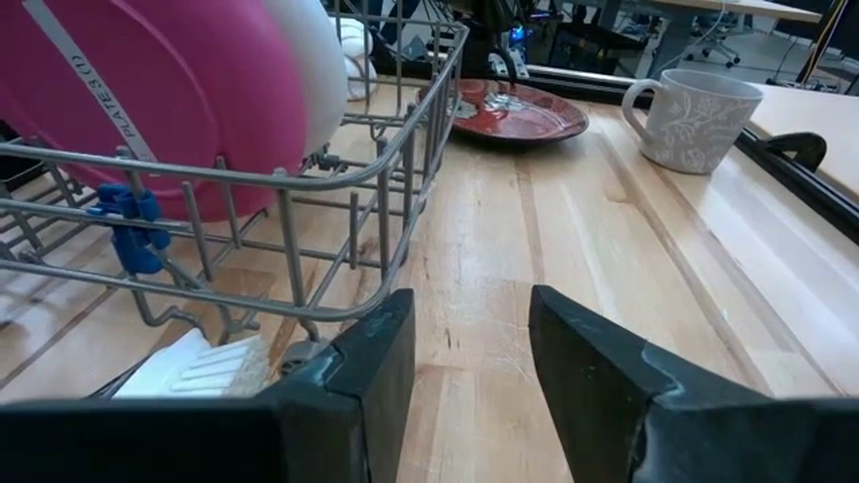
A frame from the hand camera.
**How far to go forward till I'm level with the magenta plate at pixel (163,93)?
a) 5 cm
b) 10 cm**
b) 10 cm

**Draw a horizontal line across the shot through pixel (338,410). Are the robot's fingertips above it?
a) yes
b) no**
a) yes

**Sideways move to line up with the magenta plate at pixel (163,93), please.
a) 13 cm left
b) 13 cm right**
a) 13 cm left

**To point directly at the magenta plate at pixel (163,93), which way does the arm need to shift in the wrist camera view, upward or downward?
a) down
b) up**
b) up

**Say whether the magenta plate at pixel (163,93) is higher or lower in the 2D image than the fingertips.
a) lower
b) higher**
b) higher

